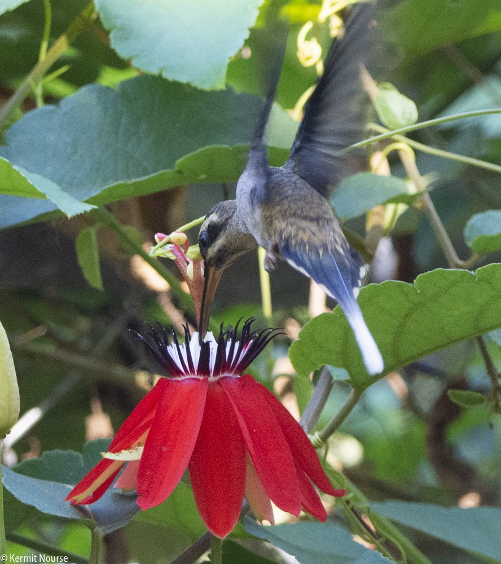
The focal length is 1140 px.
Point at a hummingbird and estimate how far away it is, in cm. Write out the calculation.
Pixel: (303, 193)
Edge pixels: (204, 334), (354, 9)
Size in pixels = √((354 − 204)² + (334 − 9)²) = 358 px
Actual size ≈ 12.0 cm
Depth = focal length × actual size / size in pixels = 1140 × 12.0 / 358 = 38.2 cm
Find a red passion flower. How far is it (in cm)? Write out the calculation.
Pixel: (212, 437)
Edge pixels: (131, 414), (343, 491)
Size in pixels = √((343 − 131)² + (491 − 414)²) = 226 px
Actual size ≈ 6.9 cm
Depth = focal length × actual size / size in pixels = 1140 × 6.9 / 226 = 34.8 cm
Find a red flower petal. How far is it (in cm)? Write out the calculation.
Pixel: (218, 465)
Edge pixels: (217, 382), (219, 537)
Size in pixels = √((219 − 217)² + (537 − 382)²) = 155 px
Actual size ≈ 4.7 cm
Depth = focal length × actual size / size in pixels = 1140 × 4.7 / 155 = 34.6 cm
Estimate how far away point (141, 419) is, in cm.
35.6
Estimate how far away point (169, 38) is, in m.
0.450
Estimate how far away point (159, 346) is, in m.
0.374
